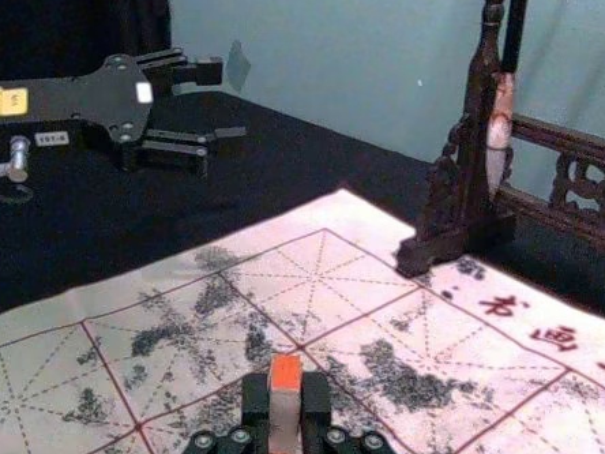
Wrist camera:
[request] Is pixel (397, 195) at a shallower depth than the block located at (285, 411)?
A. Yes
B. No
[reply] B
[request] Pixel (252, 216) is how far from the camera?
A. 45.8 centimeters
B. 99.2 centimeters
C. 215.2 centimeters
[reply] A
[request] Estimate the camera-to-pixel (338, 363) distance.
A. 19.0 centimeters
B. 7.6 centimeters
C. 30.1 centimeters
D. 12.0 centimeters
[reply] C
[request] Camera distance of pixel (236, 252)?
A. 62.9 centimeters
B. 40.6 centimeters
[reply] B
